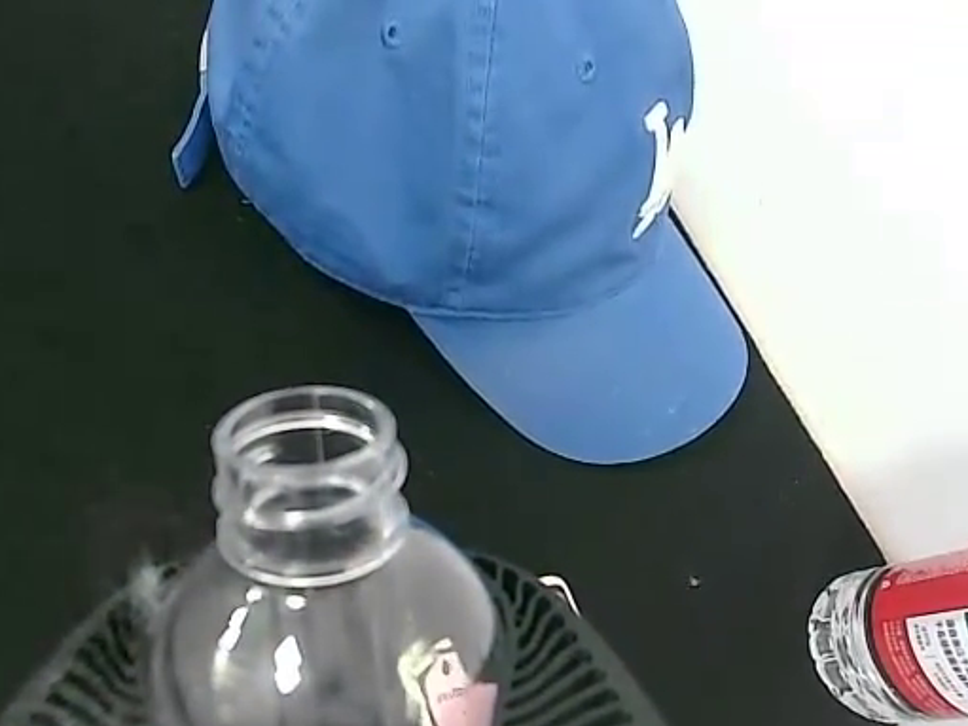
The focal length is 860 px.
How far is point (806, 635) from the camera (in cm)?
35.1
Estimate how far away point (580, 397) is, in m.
0.333
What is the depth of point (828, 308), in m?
0.380
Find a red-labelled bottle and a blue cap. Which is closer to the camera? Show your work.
Red-labelled bottle: at (908, 635), depth ≈ 30.6 cm
Blue cap: at (472, 188), depth ≈ 27.6 cm
Compare the depths: 27.6 < 30.6
Closer to the camera: blue cap
